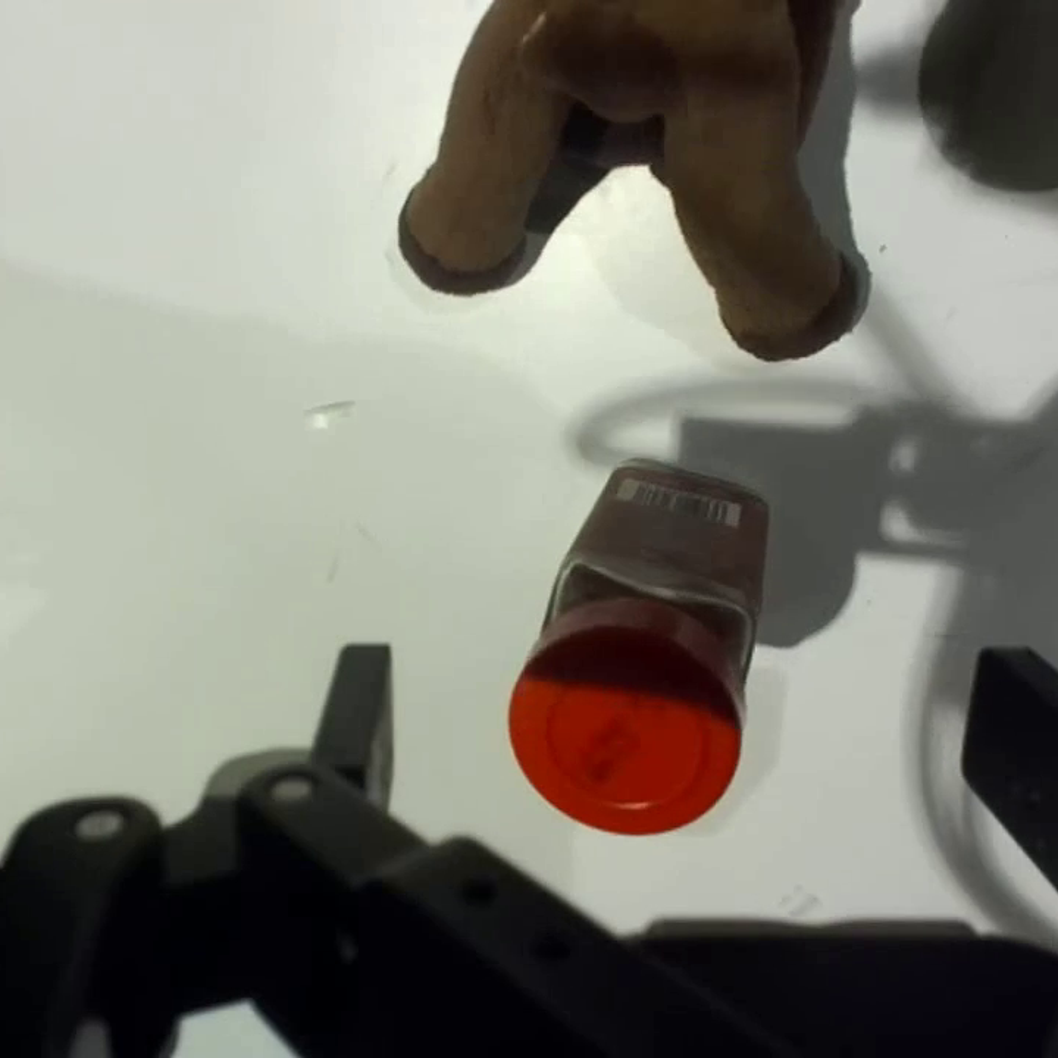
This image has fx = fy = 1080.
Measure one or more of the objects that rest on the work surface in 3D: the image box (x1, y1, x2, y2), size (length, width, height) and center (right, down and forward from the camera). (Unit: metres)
1. red-capped spice jar: [510, 460, 769, 835], [0.042, 0.040, 0.110], [0.030, 0.018, 0.247] m

